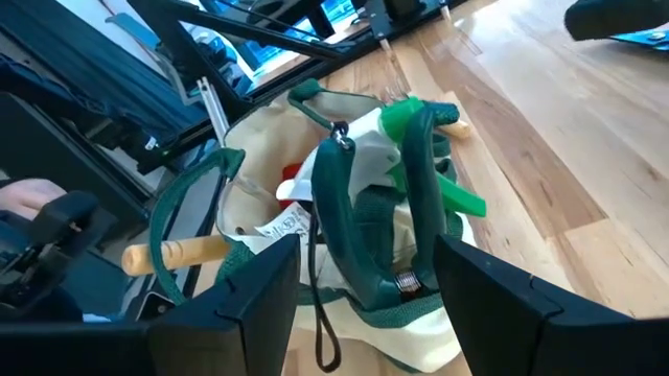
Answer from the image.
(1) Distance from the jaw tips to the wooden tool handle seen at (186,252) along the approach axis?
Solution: 7 cm
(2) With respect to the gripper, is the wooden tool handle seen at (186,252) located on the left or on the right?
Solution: left
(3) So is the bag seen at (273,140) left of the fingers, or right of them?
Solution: left
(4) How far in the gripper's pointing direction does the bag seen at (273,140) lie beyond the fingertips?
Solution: 19 cm
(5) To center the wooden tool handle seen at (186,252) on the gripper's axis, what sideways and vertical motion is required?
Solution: 10 cm left / 5 cm down
